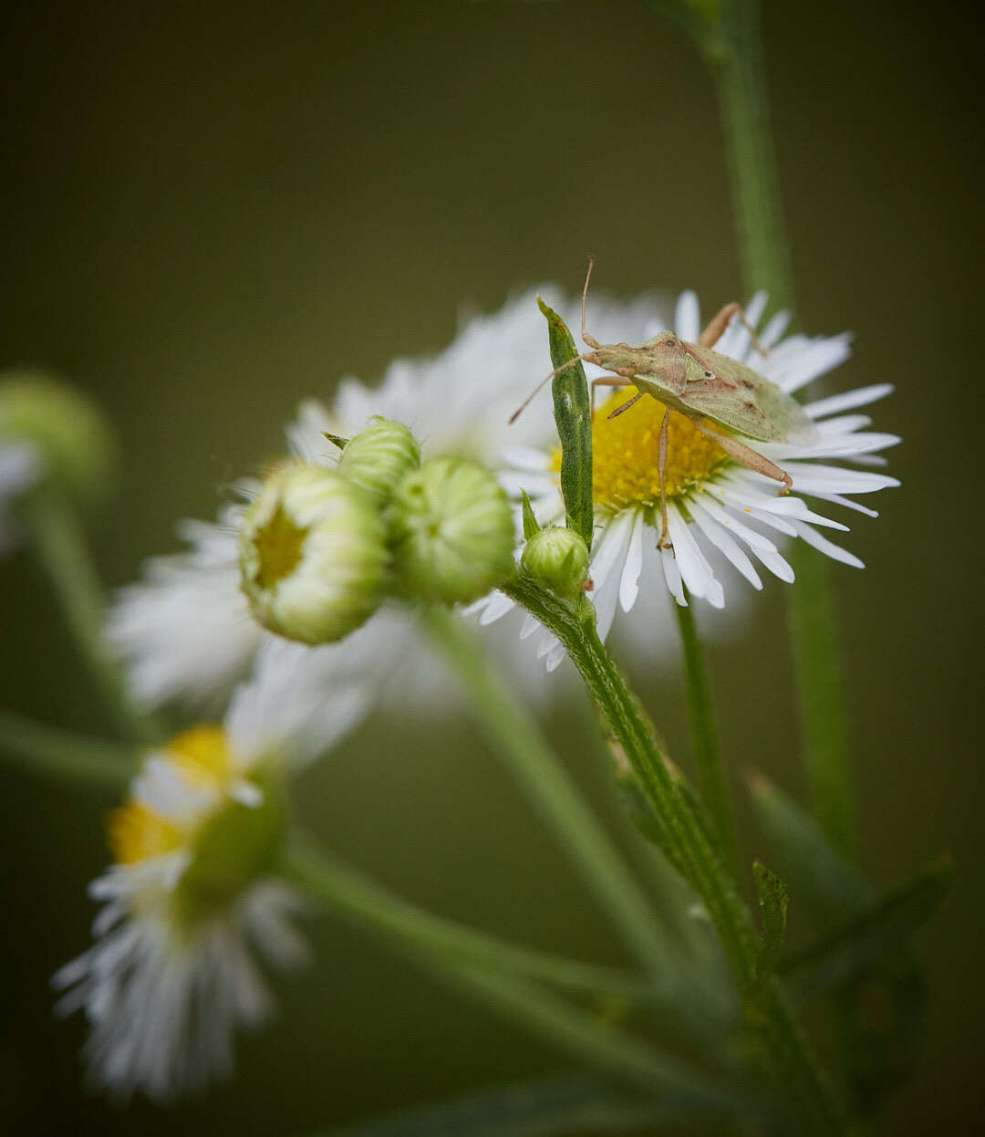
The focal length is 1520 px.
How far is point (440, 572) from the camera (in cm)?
4.0
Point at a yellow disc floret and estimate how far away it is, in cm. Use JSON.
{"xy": [642, 455], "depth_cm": 5.0}
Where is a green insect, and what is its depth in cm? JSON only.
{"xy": [699, 393], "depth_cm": 4.8}
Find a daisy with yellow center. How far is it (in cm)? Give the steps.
Location: (202, 883)
Edge pixels: (120, 1095), (295, 645)
Span in the image = √((295 − 120)² + (1095 − 645)²) = 483 px
Physical span ≈ 1.9 cm
Distance from the camera = focal length × physical span ÷ span in the image = 1520 × 1.9 ÷ 483 = 6.0 cm
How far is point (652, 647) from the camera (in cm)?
7.3
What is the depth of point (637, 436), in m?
0.05
